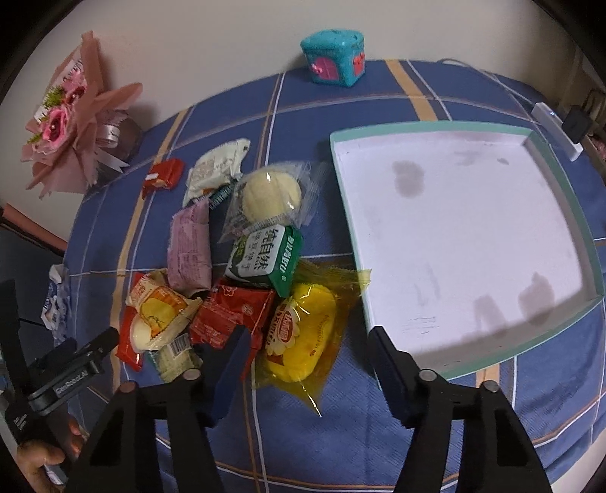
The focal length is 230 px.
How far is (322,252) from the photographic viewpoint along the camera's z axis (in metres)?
0.20

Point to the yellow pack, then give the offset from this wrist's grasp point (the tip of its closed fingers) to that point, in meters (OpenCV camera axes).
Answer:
(303, 333), offset (-0.004, 0.006, 0.015)

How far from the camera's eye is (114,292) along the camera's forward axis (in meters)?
0.26

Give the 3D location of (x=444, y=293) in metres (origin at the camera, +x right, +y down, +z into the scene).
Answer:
(0.113, 0.022, 0.166)

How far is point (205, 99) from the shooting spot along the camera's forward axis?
369 millimetres

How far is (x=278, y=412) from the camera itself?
168 mm

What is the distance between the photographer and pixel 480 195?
0.18 meters

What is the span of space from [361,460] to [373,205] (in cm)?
22.6

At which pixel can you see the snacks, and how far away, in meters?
[242, 265], 0.173 meters

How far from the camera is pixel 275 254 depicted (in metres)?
0.16

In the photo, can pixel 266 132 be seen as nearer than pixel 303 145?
No

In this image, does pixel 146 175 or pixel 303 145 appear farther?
pixel 146 175

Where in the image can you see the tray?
[560, 212]

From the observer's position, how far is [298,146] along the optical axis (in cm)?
24.8

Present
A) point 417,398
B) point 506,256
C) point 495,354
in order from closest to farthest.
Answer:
1. point 417,398
2. point 495,354
3. point 506,256

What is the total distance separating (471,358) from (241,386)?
0.20 metres

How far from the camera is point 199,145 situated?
30.4cm

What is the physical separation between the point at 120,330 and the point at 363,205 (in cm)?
32.2

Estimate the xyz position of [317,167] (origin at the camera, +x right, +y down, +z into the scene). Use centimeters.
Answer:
(1.0, -9.3, 20.4)

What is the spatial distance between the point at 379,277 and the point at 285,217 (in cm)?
9.2
